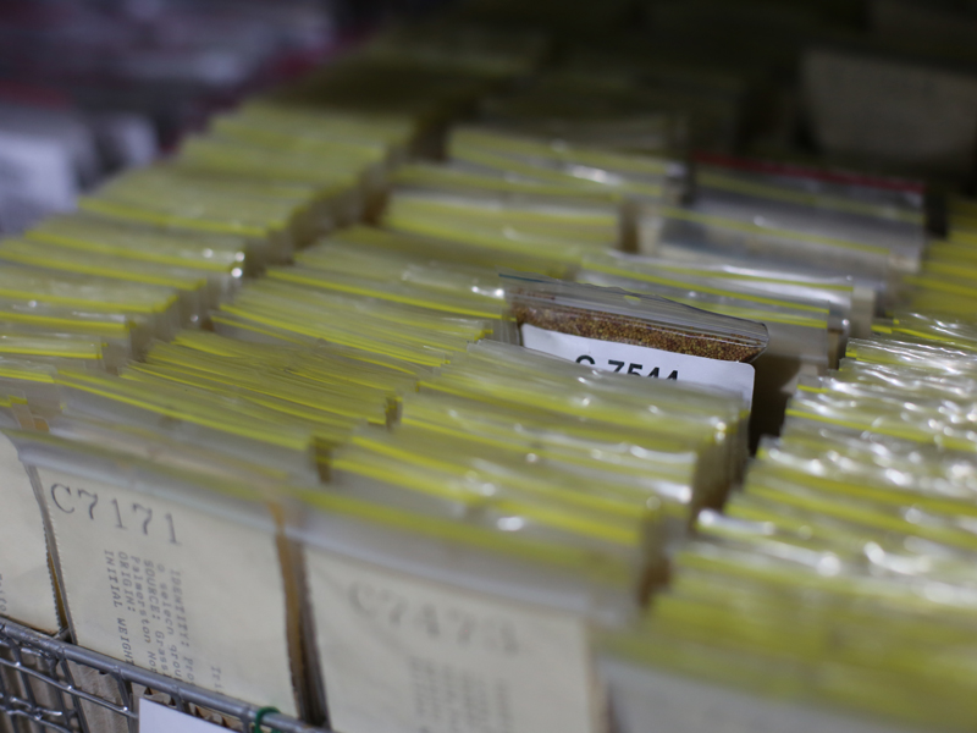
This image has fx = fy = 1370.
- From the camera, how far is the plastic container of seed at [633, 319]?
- Roughly 49.3 centimetres from the viewpoint.
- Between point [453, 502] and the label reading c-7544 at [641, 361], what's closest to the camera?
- I'd say point [453, 502].
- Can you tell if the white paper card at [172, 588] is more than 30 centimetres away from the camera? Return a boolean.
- True
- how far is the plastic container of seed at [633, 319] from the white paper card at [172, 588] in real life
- Roughly 18.6 centimetres in a straight line.
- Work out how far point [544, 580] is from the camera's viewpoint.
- The depth is 39.5 centimetres.
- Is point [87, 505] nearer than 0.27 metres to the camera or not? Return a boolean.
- False
